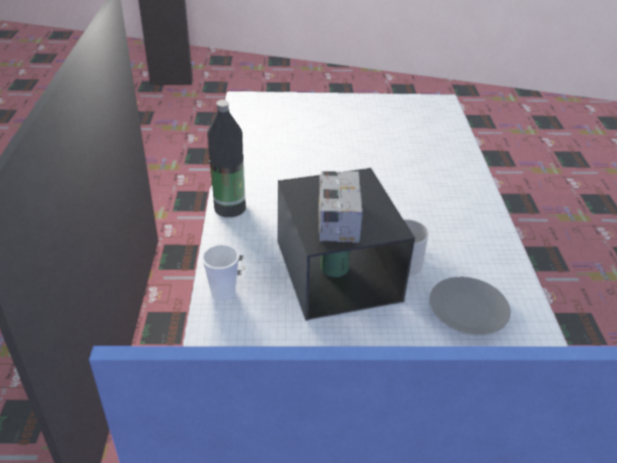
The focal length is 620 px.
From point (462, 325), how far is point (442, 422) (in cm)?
56.9

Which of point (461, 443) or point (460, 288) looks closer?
point (461, 443)

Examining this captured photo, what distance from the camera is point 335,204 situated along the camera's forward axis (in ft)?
4.06

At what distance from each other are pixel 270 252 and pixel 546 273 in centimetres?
144.2

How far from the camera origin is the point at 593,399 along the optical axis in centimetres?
78.5

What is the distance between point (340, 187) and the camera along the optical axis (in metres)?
1.28

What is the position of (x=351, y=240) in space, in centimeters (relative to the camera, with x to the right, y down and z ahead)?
(8.7, 1.7, 126.8)

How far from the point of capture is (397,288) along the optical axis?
4.667ft

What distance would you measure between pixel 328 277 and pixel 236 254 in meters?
0.23

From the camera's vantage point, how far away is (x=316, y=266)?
4.865 feet

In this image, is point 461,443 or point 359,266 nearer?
point 461,443

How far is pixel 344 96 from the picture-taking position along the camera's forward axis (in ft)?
7.09

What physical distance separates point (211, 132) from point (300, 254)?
1.323 feet

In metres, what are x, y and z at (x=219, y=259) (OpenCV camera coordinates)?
(-0.198, 0.062, 1.398)

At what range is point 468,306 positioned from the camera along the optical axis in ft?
4.59

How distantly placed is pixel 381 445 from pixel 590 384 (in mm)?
274

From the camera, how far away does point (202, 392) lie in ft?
2.49

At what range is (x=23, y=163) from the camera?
1265 mm

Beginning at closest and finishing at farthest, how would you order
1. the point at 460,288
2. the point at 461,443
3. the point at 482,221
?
the point at 461,443 → the point at 460,288 → the point at 482,221

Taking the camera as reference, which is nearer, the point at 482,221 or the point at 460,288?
the point at 460,288

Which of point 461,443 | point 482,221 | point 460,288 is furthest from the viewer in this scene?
point 482,221

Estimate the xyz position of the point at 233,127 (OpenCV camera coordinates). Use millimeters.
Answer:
(-178, -248, 1481)

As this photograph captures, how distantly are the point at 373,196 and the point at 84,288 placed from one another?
2.693 ft
